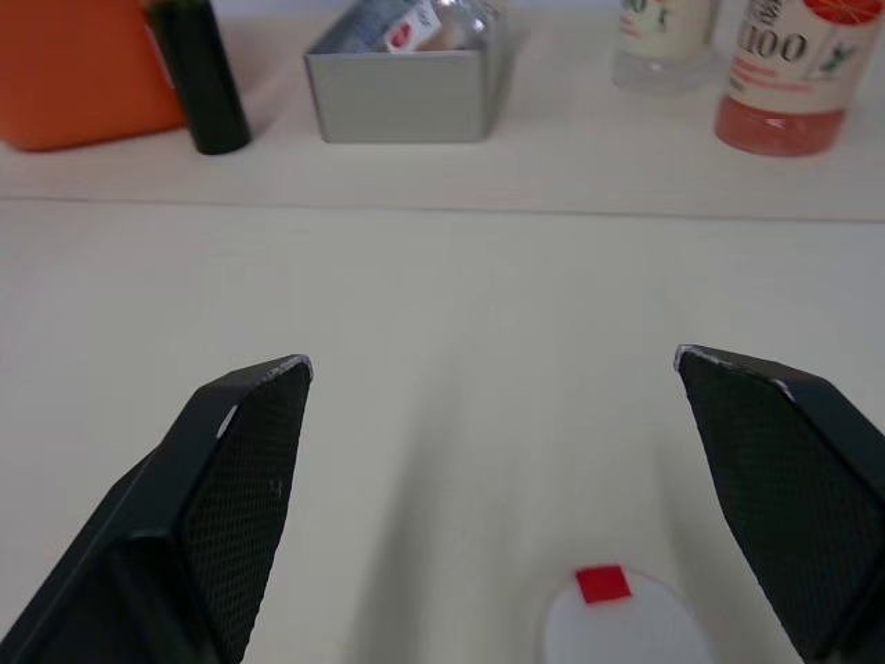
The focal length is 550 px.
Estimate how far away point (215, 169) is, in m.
0.327
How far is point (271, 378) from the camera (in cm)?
8.4
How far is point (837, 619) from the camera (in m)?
0.063
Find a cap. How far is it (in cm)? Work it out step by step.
Location: (621, 624)
Endpoints: (548, 614), (693, 614)
Size in pixels = 693 − 548 = 145 px
Physical size ≈ 3.2 cm
Depth = focal length × physical size ÷ size in pixels = 550 × 3.2 ÷ 145 = 12.1 cm
